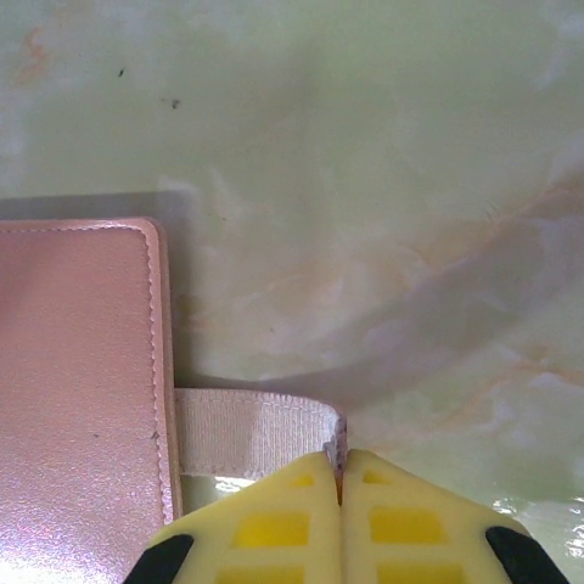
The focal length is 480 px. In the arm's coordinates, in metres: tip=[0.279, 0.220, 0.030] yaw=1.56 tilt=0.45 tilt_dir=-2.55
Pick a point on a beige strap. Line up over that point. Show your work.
Beige strap: pixel (254, 433)
Spot straight below the gripper: (358, 443)
Gap right in the image ≈ -0.026 m
Gap up in the image ≈ 0.001 m
Image right, in the arm's axes = (cos(yaw), sin(yaw)) = (cos(1.56), sin(1.56)) = (0.011, 1.000)
Image up, in the arm's axes = (-sin(yaw), cos(yaw)) = (-1.000, 0.011)
Move = gap right * image right + gap up * image up = -0.026 * (0.011, 1.000) + 0.001 * (-1.000, 0.011) = (-0.001, -0.026) m
Goal = tip + move = (0.279, 0.220) + (-0.001, -0.026) = (0.278, 0.194) m
Distance to move = sqrt((-0.001)^2 + (-0.026)^2) = 0.026 m
Lined up already (within 0.02 m)? 0.026 >= 0.02, so no
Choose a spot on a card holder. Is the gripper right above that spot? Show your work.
Card holder: pixel (60, 389)
Spot straight below the gripper: (358, 443)
Gap right in the image ≈ -0.076 m
Gap up in the image ≈ 0.012 m
Image right, in the arm's axes = (cos(yaw), sin(yaw)) = (cos(1.56), sin(1.56)) = (0.011, 1.000)
Image up, in the arm's axes = (-sin(yaw), cos(yaw)) = (-1.000, 0.011)
Move = gap right * image right + gap up * image up = -0.076 * (0.011, 1.000) + 0.012 * (-1.000, 0.011) = (-0.013, -0.076) m
Goal = tip + move = (0.279, 0.220) + (-0.013, -0.076) = (0.266, 0.144) m
Distance to move = sqrt((-0.013)^2 + (-0.076)^2) = 0.077 m
Lined up (within 0.02 m)? 0.077 >= 0.02, so no
